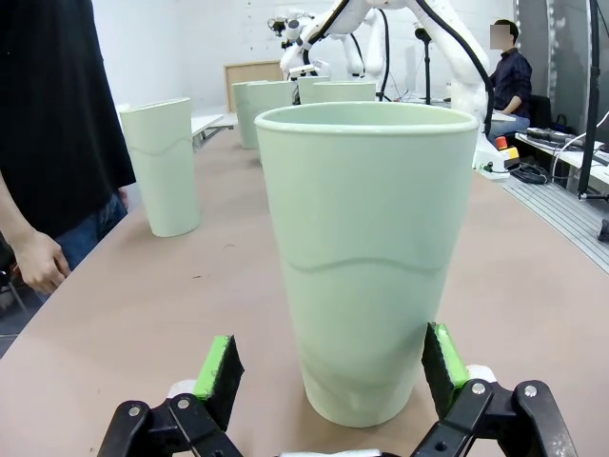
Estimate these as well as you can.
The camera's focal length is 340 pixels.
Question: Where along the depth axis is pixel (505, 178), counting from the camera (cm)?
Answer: Approx. 93.0 cm

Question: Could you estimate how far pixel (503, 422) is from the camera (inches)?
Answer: Approx. 3.2 in

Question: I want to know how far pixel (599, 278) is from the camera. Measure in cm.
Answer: Approx. 27.3 cm

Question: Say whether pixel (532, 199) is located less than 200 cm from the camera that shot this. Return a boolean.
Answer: True

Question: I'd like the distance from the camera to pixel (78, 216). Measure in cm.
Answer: Approx. 57.4 cm

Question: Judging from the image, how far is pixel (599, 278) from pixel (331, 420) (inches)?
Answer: Approx. 12.5 in

